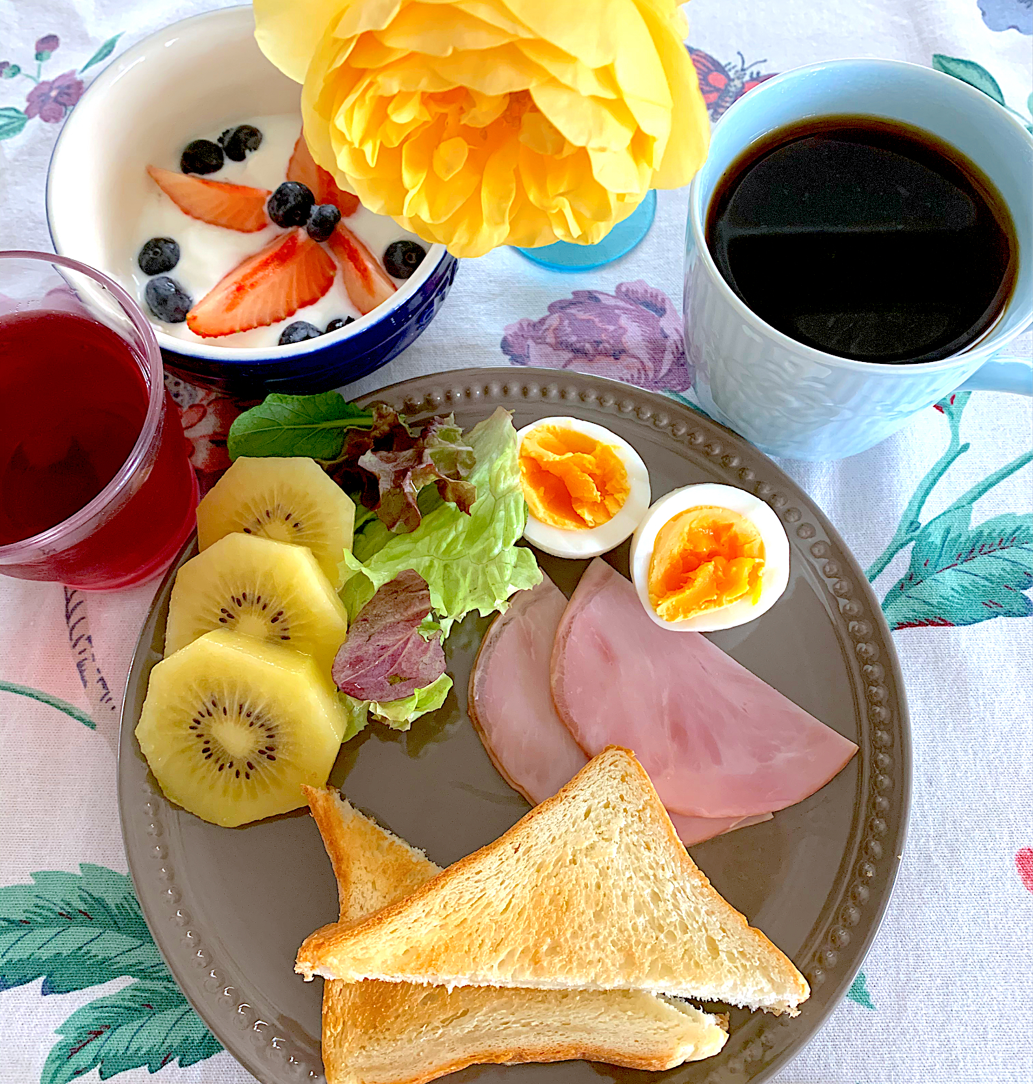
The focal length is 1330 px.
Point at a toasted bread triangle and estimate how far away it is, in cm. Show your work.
Pixel: (569, 910)
Edge pixels: (305, 941), (760, 932)
Size in pixels = sqrt((760 - 305)^2 + (941 - 932)^2) = 455 px
True size ≈ 12.0 cm
Distance = focal length * true size / size in pixels = 1330 * 12.0 / 455 = 35.1 cm
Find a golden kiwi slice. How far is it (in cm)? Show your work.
Pixel: (238, 728)
Edge pixels: (137, 726), (343, 731)
Size in pixels = sqrt((343 - 137)^2 + (731 - 726)^2) = 206 px
True size ≈ 5.6 cm
Distance = focal length * true size / size in pixels = 1330 * 5.6 / 206 = 36.2 cm
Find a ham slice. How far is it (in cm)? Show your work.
Pixel: (682, 708)
Edge pixels: (561, 628), (812, 793)
Size in pixels = sqrt((812 - 561)^2 + (793 - 628)^2) = 300 px
True size ≈ 8.6 cm
Distance = focal length * true size / size in pixels = 1330 * 8.6 / 300 = 38.1 cm
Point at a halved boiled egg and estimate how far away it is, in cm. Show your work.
Pixel: (709, 558)
Edge pixels: (631, 577), (788, 540)
Size in pixels = sqrt((788 - 631)^2 + (577 - 540)^2) = 161 px
True size ≈ 4.6 cm
Distance = focal length * true size / size in pixels = 1330 * 4.6 / 161 = 38.0 cm
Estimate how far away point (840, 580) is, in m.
0.381
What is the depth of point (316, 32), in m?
0.281
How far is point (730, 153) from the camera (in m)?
0.340
